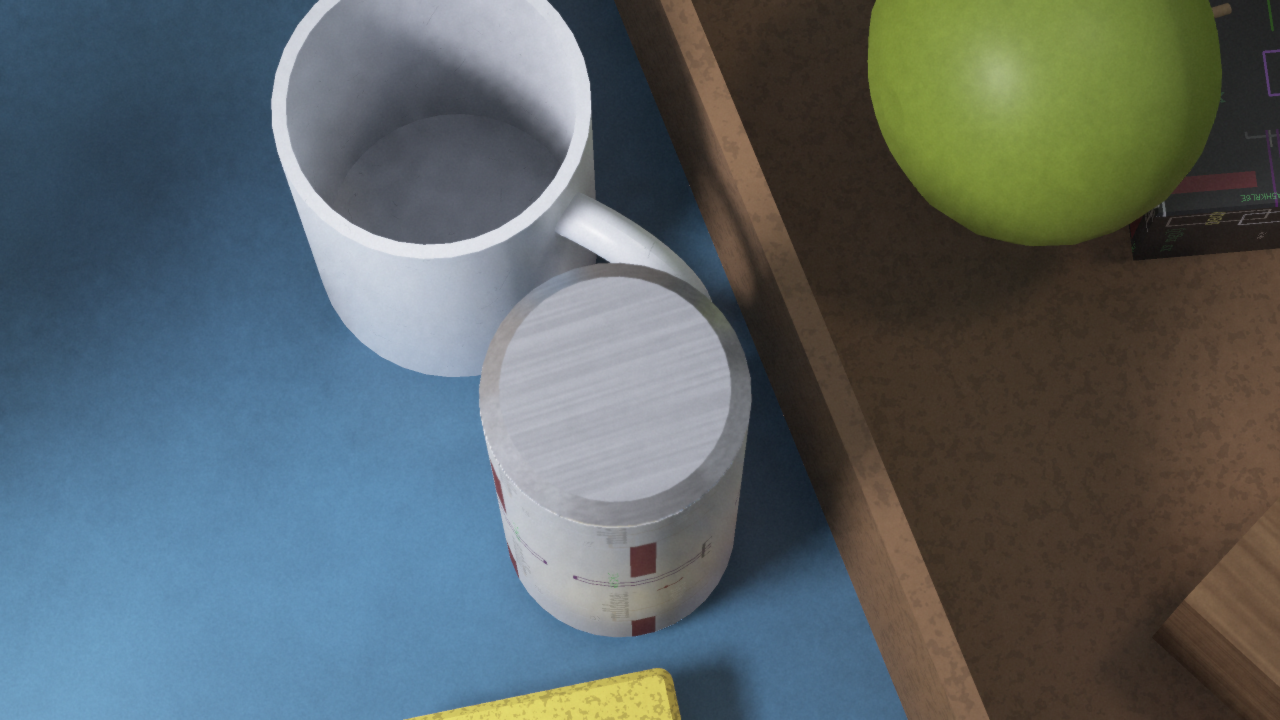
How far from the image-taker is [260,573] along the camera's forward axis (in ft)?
2.548

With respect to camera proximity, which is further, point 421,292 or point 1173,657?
point 1173,657

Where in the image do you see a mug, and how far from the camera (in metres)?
(444, 169), 0.797 metres

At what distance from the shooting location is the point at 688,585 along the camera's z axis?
0.732 metres

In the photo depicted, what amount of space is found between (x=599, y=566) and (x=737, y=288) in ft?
0.384

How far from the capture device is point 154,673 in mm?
771

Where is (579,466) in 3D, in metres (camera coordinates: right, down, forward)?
(-0.012, 0.021, 0.646)

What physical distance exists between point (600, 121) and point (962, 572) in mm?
139

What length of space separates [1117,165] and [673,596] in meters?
0.134

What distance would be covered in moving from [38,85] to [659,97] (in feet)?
0.491

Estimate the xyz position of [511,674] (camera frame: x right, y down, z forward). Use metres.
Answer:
(-0.030, 0.072, 0.771)

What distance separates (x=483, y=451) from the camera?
78.4cm

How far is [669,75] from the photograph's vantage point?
2.503 feet

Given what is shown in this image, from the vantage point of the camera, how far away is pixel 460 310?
73.2cm

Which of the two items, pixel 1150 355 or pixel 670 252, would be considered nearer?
pixel 670 252

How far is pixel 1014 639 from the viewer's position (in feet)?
2.525

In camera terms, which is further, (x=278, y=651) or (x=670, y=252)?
(x=278, y=651)

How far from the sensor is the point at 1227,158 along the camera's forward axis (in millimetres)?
760
